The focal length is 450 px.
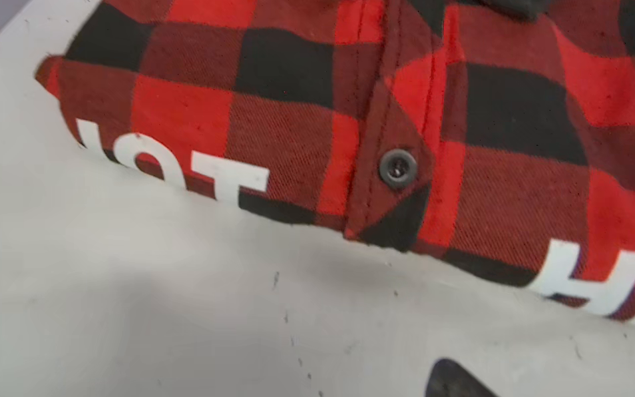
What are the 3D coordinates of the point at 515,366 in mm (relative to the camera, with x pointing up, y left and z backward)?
(-51, -63, -181)

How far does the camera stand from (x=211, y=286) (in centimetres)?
17.8

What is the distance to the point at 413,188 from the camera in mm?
168

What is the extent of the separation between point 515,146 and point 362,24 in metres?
0.074

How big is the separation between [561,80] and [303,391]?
0.146 meters

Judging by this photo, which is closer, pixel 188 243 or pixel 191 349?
pixel 191 349

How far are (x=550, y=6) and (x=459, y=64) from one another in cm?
6.2

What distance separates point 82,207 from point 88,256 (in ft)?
0.078

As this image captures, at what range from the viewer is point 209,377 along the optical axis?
0.529 feet

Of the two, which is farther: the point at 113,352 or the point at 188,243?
the point at 188,243

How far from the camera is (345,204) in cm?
17.3

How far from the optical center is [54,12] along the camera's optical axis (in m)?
0.258

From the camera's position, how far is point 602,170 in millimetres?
180

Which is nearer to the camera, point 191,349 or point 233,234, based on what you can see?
point 191,349

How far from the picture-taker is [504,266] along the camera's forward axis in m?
0.176

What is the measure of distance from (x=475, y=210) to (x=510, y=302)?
43 mm

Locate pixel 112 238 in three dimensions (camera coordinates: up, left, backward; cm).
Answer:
(-1.7, 8.8, -18.1)

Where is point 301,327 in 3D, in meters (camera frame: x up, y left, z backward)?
(-0.043, 0.008, -0.176)

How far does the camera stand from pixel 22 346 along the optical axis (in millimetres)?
154

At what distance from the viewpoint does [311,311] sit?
0.179 metres

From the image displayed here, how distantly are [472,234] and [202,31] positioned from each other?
0.128 metres
